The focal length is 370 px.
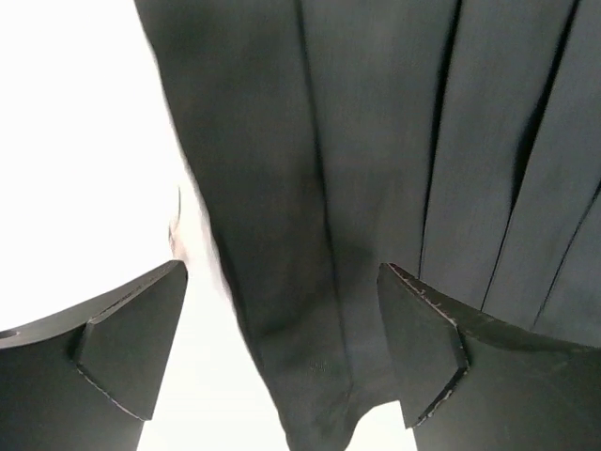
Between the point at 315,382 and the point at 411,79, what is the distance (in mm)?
164

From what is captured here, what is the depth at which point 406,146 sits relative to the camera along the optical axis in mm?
146

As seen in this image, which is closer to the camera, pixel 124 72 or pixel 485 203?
pixel 124 72

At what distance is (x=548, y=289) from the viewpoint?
0.21m

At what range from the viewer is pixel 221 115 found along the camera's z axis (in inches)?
4.79

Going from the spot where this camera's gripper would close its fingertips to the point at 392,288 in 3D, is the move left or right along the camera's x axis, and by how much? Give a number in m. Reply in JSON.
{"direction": "right", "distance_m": 0.040}

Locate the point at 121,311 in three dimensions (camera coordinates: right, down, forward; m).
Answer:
(-0.045, 0.022, 0.097)

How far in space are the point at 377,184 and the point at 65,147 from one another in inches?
4.50

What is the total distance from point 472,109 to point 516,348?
0.356 feet

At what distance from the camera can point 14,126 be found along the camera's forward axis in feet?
0.37

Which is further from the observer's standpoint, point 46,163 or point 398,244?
point 398,244

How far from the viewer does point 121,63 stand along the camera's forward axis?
111 millimetres

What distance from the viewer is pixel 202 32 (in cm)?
10.8

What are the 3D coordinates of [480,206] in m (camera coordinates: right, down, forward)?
(0.087, -0.011, 0.170)

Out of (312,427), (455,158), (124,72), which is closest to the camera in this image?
(124,72)

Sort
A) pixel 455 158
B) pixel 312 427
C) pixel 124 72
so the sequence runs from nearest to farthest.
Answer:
pixel 124 72
pixel 455 158
pixel 312 427

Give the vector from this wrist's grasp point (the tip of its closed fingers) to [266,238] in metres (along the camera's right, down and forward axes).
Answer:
(-0.006, -0.013, 0.001)

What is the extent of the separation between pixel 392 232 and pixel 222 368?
112mm

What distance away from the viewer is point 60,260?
0.14 m

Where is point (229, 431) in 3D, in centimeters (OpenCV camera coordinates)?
(-3.9, 12.3, 22.2)

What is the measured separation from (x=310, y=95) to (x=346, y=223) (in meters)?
0.06

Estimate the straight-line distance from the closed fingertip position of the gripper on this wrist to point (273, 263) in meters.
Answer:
0.01

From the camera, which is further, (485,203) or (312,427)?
(312,427)

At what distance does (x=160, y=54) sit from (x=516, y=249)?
0.613 ft

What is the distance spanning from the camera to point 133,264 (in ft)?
0.48

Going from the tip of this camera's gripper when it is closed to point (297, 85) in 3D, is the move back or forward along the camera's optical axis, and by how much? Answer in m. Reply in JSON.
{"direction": "back", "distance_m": 0.025}

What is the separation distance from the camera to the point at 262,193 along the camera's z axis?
13.8 cm
